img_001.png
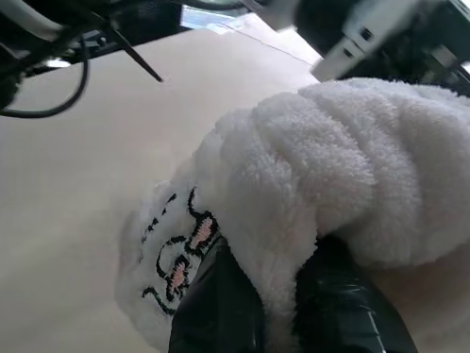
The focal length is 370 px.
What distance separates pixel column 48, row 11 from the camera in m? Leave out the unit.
0.194
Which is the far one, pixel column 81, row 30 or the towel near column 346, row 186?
pixel column 81, row 30
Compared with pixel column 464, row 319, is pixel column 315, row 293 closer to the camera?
Yes.
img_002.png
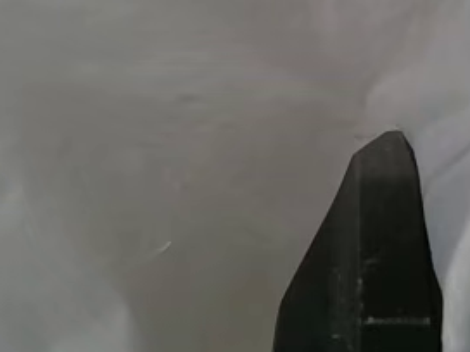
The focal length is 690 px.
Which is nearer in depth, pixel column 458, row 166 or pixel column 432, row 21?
pixel column 458, row 166
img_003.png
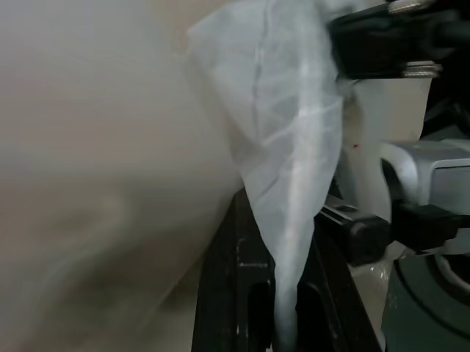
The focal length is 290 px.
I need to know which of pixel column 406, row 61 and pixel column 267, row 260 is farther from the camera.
pixel column 406, row 61
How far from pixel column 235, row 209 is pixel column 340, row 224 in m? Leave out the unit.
0.025
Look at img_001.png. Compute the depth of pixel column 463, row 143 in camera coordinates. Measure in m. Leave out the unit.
0.071
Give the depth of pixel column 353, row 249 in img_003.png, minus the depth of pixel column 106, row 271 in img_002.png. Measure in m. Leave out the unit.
-0.040
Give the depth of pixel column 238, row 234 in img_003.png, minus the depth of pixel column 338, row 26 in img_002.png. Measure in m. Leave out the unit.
-0.047
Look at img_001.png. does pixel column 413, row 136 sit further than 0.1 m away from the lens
No.
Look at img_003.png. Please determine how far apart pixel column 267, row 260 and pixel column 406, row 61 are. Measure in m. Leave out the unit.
0.068
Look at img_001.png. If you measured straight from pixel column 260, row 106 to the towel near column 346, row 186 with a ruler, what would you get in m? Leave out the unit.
0.025
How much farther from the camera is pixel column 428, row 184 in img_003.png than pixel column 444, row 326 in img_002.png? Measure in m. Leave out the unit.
0.054
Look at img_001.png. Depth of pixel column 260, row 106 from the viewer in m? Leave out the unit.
0.078
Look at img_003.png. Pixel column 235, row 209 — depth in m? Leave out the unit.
0.071
